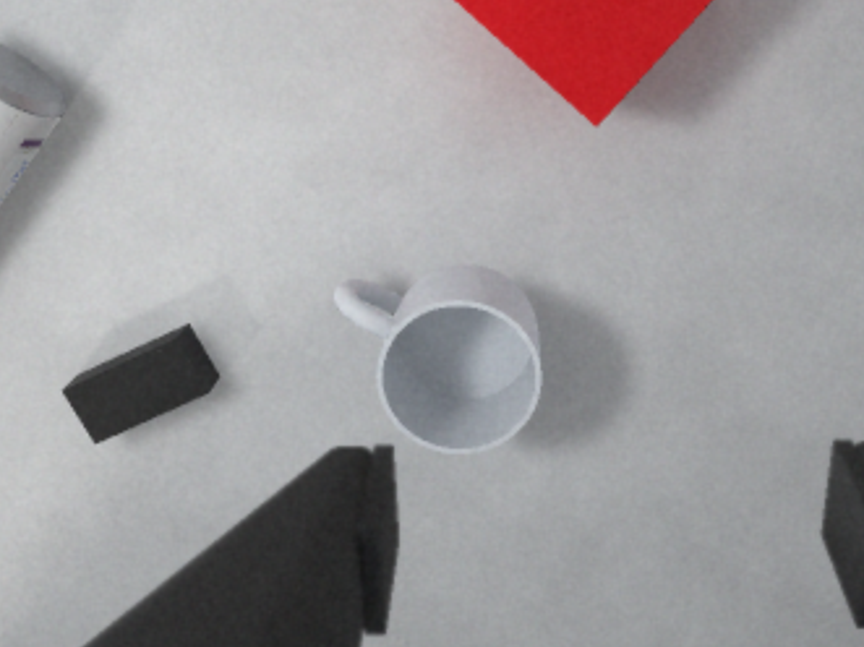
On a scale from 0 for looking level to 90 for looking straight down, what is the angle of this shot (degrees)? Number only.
70
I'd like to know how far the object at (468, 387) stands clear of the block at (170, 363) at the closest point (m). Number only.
0.08
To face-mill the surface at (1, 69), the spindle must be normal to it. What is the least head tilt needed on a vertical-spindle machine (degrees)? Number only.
89
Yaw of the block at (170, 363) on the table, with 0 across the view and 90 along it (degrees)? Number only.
27
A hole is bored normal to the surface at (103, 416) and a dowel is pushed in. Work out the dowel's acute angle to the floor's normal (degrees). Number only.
0
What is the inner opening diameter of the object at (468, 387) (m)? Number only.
0.07
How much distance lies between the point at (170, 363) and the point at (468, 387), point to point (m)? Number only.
0.14
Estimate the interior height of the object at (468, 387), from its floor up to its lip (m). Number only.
0.05
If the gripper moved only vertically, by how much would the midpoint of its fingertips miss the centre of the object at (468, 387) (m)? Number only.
0.13
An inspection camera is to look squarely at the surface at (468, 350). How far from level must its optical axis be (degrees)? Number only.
90
